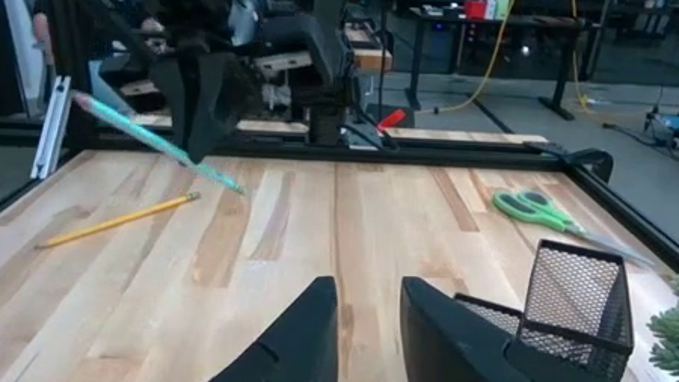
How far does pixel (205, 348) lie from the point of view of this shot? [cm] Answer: 36.1 cm
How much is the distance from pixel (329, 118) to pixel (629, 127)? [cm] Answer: 398.1 cm
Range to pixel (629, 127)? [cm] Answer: 393.9 cm
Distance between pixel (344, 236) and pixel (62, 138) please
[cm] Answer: 44.9 cm
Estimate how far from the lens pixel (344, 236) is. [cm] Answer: 53.1 cm
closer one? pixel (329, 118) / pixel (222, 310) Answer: pixel (222, 310)
